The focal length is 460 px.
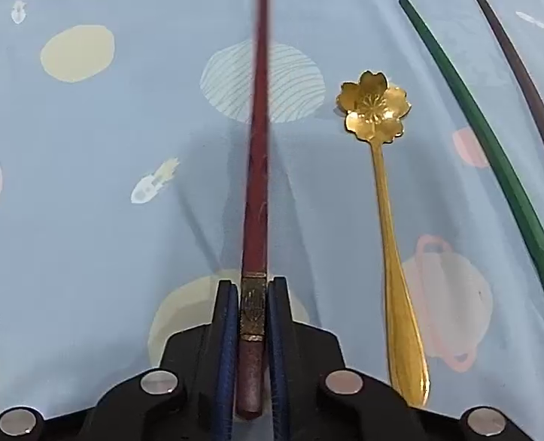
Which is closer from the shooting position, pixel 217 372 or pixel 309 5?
pixel 217 372

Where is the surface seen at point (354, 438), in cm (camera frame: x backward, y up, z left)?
(-7.3, -3.8, -1.4)

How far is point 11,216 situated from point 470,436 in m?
0.15

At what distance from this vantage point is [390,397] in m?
0.08

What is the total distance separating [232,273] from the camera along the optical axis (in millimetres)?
137

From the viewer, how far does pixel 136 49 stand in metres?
0.18

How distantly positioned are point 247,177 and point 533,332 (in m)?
0.11

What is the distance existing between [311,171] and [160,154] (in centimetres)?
5.2

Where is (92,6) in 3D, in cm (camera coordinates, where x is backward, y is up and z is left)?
(-19.4, 10.2, 8.7)

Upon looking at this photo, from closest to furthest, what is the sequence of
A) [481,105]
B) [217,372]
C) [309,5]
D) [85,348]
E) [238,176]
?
[217,372] < [85,348] < [238,176] < [481,105] < [309,5]

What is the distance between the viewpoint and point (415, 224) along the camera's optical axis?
14.9 cm

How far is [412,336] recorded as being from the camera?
0.13 metres

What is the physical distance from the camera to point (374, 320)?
0.433 ft

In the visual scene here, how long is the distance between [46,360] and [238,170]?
0.09 metres

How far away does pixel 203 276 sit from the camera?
5.35 inches

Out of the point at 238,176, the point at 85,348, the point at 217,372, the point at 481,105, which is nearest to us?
the point at 217,372

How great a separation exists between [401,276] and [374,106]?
66 mm

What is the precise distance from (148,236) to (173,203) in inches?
0.55

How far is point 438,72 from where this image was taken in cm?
18.6

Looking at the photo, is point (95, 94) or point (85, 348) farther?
point (95, 94)

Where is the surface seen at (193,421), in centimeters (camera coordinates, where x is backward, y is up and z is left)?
(-7.6, -3.6, 1.3)

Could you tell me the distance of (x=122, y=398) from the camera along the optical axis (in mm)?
75

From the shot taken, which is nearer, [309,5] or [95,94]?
[95,94]
